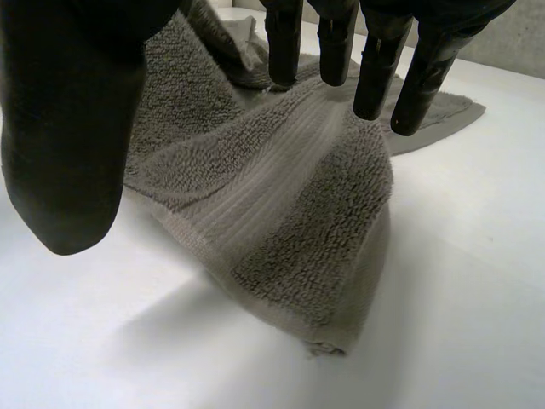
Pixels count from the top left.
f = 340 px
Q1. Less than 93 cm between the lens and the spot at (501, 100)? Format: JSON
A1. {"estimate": true}

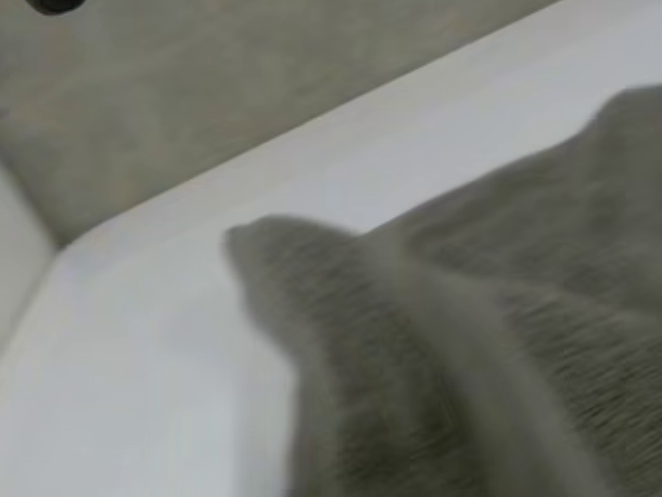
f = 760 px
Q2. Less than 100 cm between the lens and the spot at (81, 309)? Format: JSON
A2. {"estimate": true}

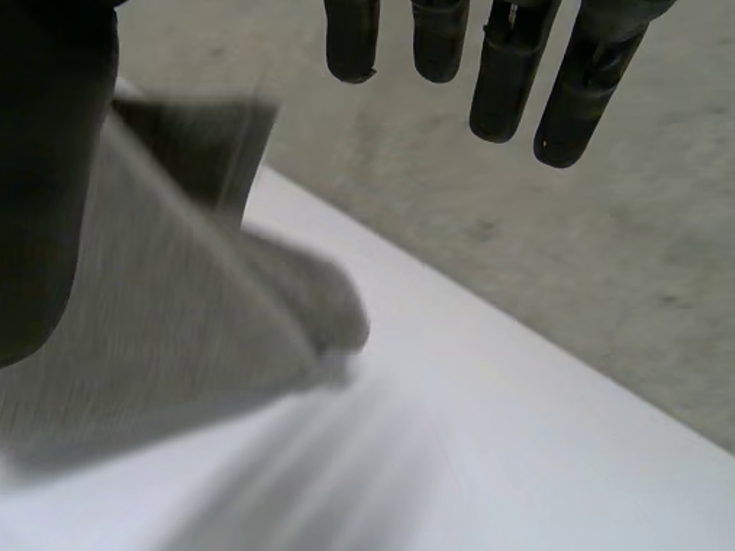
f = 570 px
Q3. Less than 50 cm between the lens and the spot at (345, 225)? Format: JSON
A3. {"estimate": false}

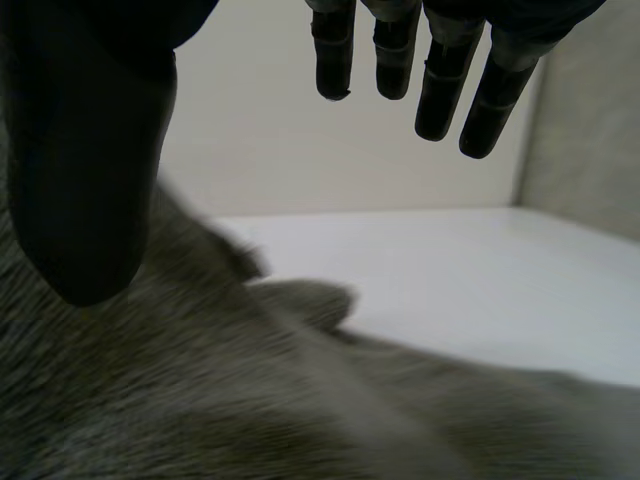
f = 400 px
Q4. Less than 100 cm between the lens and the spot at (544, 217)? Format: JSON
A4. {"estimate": true}

